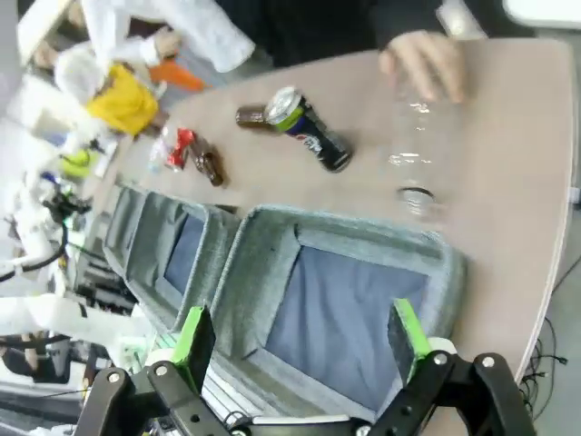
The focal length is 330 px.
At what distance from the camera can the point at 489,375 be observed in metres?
0.081

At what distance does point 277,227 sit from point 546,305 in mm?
360

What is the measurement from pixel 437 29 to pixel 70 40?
5992mm

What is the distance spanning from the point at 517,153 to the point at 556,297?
1.125 m

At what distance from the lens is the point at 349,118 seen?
1.656 feet

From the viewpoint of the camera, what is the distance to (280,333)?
0.440 metres

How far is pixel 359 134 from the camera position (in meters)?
0.481

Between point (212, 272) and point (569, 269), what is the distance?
1.347 m

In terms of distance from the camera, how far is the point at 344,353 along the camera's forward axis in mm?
367

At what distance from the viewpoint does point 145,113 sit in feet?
7.608

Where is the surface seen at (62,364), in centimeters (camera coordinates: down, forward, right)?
(128.7, 231.3, -210.6)

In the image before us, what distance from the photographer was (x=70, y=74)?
1.809 m

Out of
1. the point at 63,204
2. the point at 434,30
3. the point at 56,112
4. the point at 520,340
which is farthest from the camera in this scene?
the point at 56,112

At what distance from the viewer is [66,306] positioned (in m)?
0.787

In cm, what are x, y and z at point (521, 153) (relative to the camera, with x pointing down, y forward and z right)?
(-7.9, 30.2, 25.9)

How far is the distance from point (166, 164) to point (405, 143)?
2.536 feet

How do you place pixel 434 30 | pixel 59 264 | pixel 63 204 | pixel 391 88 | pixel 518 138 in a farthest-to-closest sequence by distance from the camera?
pixel 59 264
pixel 63 204
pixel 391 88
pixel 434 30
pixel 518 138

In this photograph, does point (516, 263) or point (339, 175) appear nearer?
point (516, 263)

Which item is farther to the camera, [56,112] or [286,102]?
[56,112]

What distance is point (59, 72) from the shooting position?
1761mm

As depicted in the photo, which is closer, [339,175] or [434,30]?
[434,30]

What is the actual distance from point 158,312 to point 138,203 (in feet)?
1.760

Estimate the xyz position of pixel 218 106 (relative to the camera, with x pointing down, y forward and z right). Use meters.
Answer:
(-0.328, 0.866, -0.204)
